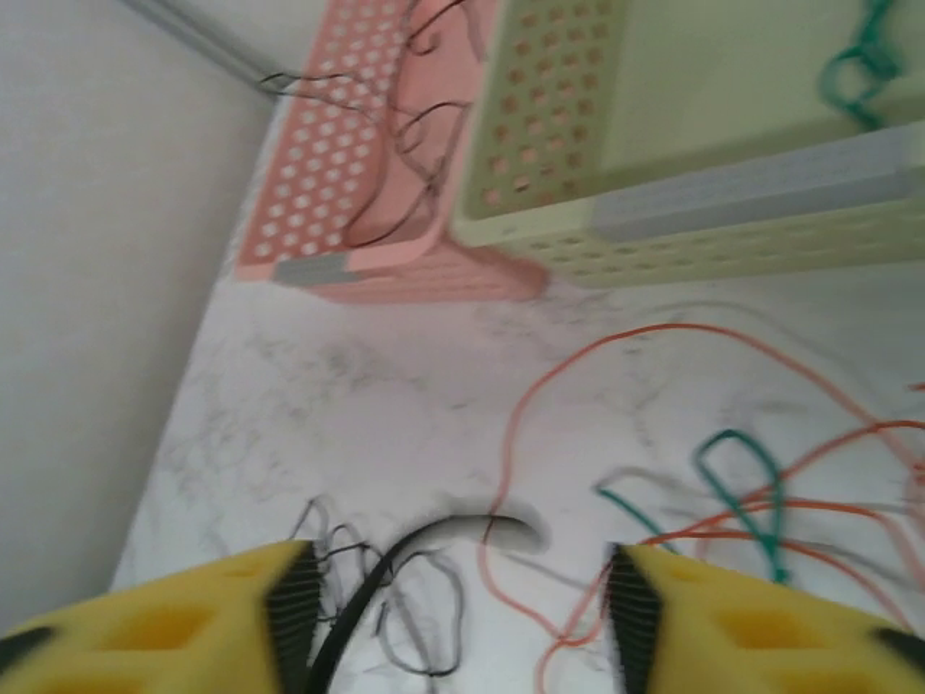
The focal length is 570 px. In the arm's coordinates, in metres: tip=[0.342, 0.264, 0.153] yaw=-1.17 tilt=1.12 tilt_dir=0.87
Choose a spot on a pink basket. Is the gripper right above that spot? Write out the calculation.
Pink basket: at (320, 220)
Where the gripper would land: (761, 606)
Gap right in the image ≈ -0.232 m
Gap up in the image ≈ 0.265 m
Image right, in the arm's axes = (cos(yaw), sin(yaw)) = (cos(-1.17), sin(-1.17)) = (0.390, -0.921)
Image up, in the arm's axes = (-sin(yaw), cos(yaw)) = (0.921, 0.390)
Move = gap right · image right + gap up · image up = -0.232 · (0.390, -0.921) + 0.265 · (0.921, 0.390) = (0.154, 0.317) m
Goal = tip + move = (0.342, 0.264) + (0.154, 0.317) = (0.496, 0.581) m
Distance to move = √(0.154² + 0.317²) = 0.352 m
Lined up (within 0.02 m)? 0.352 ≥ 0.02, so no
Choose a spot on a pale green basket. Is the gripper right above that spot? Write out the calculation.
Pale green basket: at (656, 143)
Where the gripper would land: (761, 606)
Gap right in the image ≈ 0.002 m
Gap up in the image ≈ 0.197 m
Image right, in the arm's axes = (cos(yaw), sin(yaw)) = (cos(-1.17), sin(-1.17)) = (0.390, -0.921)
Image up, in the arm's axes = (-sin(yaw), cos(yaw)) = (0.921, 0.390)
Move = gap right · image right + gap up · image up = 0.002 · (0.390, -0.921) + 0.197 · (0.921, 0.390) = (0.182, 0.075) m
Goal = tip + move = (0.342, 0.264) + (0.182, 0.075) = (0.524, 0.339) m
Distance to move = √(0.182² + 0.075²) = 0.197 m
Lined up (within 0.02 m)? 0.197 ≥ 0.02, so no
